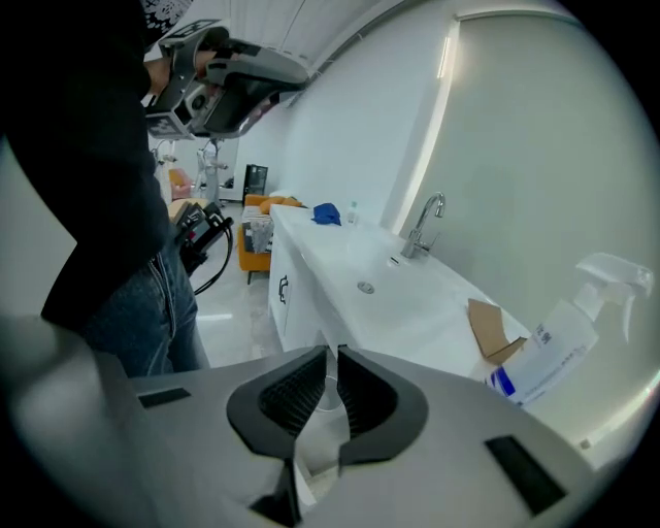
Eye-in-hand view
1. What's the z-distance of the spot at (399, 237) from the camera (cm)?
67.2 cm
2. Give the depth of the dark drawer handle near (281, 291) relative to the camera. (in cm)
64.5 cm
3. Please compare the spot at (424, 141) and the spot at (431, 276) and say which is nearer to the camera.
The spot at (431, 276)
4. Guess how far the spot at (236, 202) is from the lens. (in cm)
312.1 cm
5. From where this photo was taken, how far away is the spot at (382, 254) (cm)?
58.5 cm
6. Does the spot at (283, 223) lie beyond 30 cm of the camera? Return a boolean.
True
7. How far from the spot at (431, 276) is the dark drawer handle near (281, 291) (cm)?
59.3 cm
